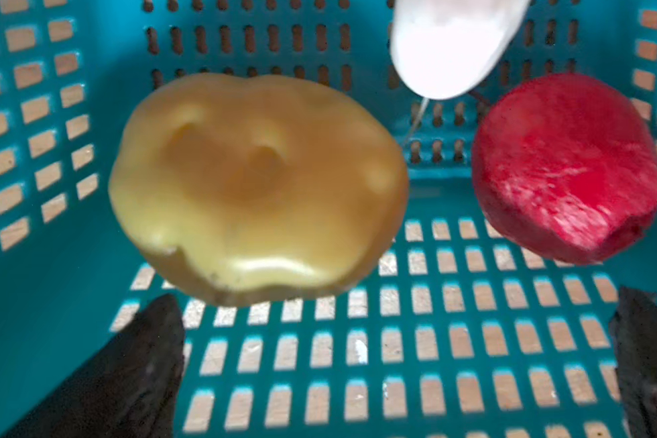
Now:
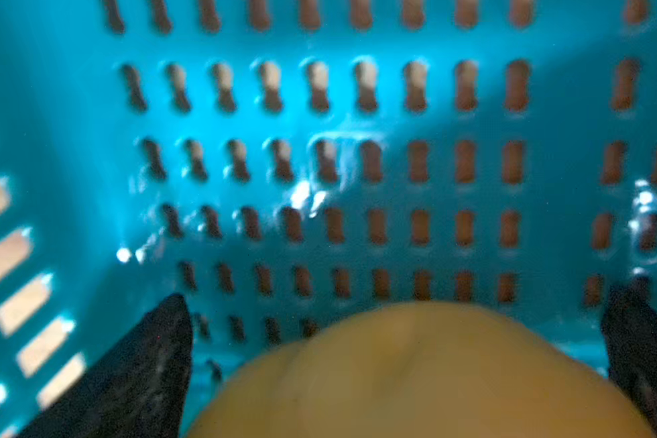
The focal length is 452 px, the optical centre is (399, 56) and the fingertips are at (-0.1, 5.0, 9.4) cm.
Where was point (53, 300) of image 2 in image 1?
[79, 70]
